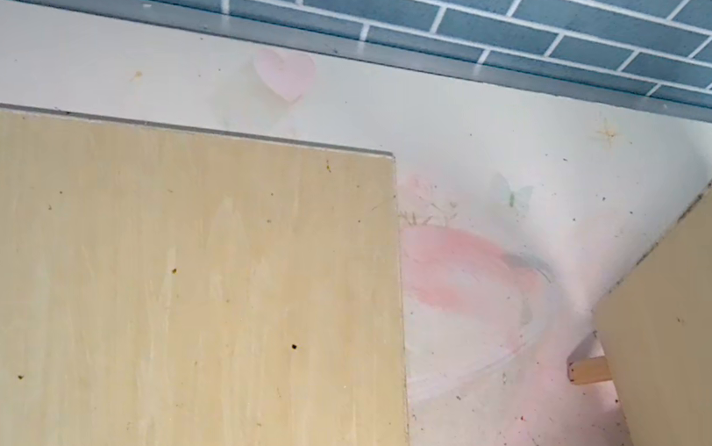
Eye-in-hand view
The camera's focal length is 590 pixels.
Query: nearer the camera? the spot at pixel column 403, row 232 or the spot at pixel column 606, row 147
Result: spot at pixel column 403, row 232
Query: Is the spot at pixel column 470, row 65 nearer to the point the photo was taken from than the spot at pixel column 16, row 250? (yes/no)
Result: no
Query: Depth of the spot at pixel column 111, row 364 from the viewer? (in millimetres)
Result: 449
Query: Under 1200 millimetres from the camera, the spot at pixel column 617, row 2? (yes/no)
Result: yes
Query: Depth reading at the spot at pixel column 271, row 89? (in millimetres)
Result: 555
